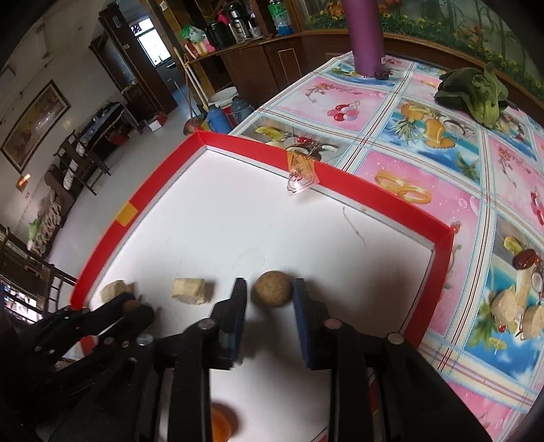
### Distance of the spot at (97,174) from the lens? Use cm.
250.5 cm.

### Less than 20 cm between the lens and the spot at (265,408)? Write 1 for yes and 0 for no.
1

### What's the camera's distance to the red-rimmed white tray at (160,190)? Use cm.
20.0 cm.

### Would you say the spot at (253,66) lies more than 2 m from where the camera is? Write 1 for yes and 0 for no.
0

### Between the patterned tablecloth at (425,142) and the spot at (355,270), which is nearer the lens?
The spot at (355,270).

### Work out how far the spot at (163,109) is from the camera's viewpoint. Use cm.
259.6 cm.

